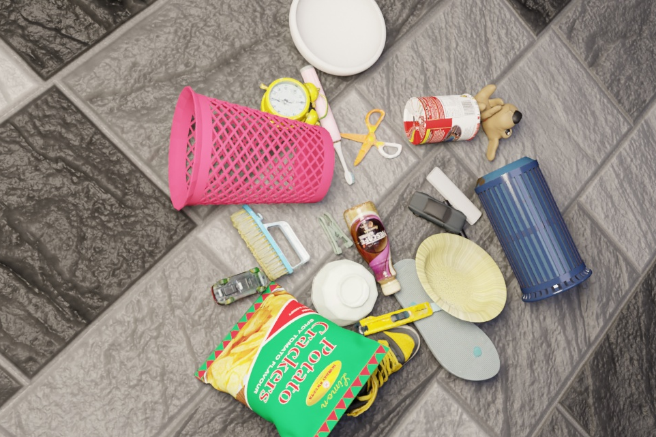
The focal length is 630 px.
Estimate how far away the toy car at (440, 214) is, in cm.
116.1
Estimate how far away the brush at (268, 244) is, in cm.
103.4
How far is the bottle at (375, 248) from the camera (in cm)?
109.9
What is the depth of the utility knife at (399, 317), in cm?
109.6
